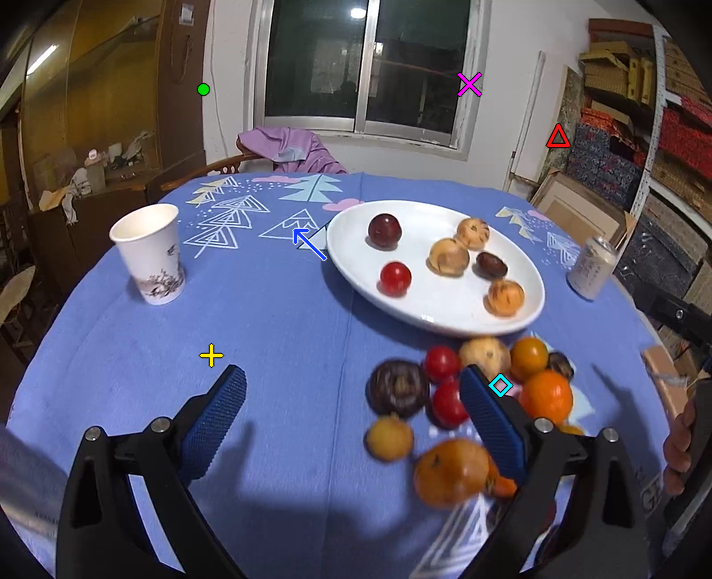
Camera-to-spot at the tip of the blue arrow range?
~36.1 cm.

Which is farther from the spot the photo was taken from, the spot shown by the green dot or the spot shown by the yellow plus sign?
The spot shown by the green dot.

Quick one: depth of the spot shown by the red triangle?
~105.2 cm.

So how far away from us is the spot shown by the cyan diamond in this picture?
~19.9 cm.

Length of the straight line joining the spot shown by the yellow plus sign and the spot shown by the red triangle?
~185.9 cm.

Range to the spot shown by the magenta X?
~105.9 cm.

